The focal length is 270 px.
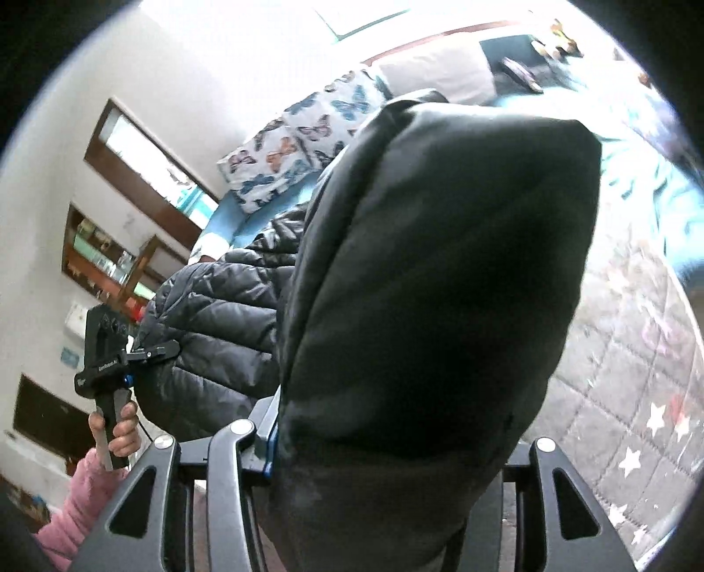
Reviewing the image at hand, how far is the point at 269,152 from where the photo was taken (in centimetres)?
154.4

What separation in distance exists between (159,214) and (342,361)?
3354 millimetres

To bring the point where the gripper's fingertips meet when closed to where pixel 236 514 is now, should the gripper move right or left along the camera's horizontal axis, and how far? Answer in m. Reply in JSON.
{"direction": "left", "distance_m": 0.028}

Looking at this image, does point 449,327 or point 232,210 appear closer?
point 449,327

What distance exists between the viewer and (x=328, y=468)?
63 millimetres

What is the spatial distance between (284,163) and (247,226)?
49.9cm

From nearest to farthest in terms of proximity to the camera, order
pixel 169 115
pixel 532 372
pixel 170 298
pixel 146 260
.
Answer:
1. pixel 532 372
2. pixel 170 298
3. pixel 169 115
4. pixel 146 260

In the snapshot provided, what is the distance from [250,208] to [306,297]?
201.6 cm

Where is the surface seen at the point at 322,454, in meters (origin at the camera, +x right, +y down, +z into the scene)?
(-0.009, 0.041, 0.064)

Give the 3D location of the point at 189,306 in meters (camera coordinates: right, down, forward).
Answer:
(-0.206, 0.004, 0.294)

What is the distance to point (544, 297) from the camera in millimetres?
45

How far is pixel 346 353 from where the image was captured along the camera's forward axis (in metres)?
0.061

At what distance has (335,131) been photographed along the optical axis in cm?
138.0

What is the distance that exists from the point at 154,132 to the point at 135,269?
1.615 m

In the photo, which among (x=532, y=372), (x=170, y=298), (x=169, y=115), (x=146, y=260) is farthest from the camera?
(x=146, y=260)

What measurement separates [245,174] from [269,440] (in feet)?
6.531

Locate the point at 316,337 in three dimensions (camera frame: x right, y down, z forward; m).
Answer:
(-0.009, 0.008, 0.065)

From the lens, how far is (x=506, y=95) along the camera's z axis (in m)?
0.957

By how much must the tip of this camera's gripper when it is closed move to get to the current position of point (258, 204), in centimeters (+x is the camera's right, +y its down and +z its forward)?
(-69.9, -75.4, 164.5)

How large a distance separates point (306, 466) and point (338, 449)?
0.041 feet

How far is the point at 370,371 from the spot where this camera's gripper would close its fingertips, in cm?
7.4

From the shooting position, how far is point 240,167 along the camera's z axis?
64.15 inches

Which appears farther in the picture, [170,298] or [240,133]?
[240,133]

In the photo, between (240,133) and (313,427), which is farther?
(240,133)

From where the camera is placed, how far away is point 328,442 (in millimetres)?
64

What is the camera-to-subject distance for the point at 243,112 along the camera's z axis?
1489 millimetres

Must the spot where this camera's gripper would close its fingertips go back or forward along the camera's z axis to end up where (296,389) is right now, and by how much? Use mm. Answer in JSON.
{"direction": "back", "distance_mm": 59}
